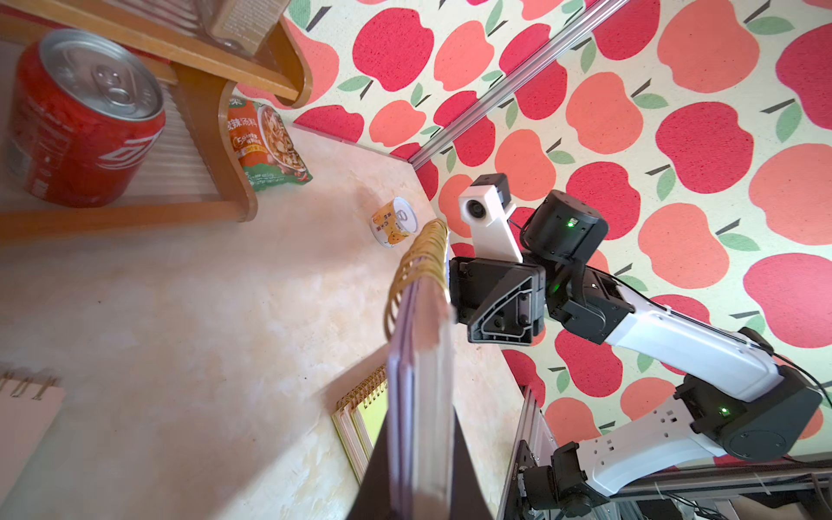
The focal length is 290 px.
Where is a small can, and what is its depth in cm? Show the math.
Pixel: (394, 224)
Opposite edges: (383, 206), (404, 238)
Size in the image = sqrt((404 - 383)**2 + (238 - 206)**2) = 38 px
Physical size ~ 6.8 cm
Depth = focal length * physical size / size in the image = 290 * 6.8 / 38 = 51.9 cm
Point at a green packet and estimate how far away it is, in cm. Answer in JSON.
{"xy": [273, 165], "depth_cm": 38.7}
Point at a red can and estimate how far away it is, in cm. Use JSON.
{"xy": [88, 112], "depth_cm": 16.6}
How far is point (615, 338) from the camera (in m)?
0.318
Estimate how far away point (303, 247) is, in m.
0.404
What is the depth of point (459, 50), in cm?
60.8
